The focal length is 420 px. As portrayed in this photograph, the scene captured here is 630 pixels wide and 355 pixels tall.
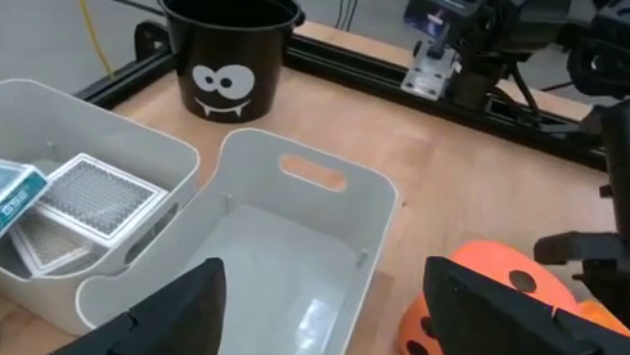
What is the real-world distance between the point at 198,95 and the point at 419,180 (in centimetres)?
25.5

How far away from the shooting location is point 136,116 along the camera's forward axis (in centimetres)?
45.5

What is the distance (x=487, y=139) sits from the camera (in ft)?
1.76

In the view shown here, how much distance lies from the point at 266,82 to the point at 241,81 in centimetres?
3.4

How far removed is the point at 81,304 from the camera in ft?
0.65

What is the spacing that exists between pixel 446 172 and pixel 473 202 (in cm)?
4.7

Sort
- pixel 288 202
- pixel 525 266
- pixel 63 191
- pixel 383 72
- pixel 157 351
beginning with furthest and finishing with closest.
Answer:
pixel 383 72
pixel 288 202
pixel 63 191
pixel 525 266
pixel 157 351

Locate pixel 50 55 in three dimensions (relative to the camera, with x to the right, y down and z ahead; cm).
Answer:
(-135.7, -62.6, 206.0)

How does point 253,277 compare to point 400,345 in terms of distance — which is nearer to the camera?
point 400,345

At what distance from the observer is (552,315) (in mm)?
73

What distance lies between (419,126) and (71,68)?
204.4 centimetres

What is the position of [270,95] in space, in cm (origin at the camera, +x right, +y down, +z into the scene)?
(-5.2, -9.4, 48.7)

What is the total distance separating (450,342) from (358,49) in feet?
2.03

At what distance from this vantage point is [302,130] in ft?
1.59

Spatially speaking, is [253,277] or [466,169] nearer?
[253,277]

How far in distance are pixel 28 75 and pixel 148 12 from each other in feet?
3.13

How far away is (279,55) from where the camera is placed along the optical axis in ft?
1.49

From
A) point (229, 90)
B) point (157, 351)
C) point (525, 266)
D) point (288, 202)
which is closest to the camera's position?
point (157, 351)

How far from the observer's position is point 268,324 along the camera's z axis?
0.29 m

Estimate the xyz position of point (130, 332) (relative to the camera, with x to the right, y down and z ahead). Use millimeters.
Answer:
(-30, 25, 64)

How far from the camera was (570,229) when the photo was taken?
1.420 feet

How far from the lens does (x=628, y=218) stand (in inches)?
12.90

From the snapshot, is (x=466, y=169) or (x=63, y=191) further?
(x=466, y=169)
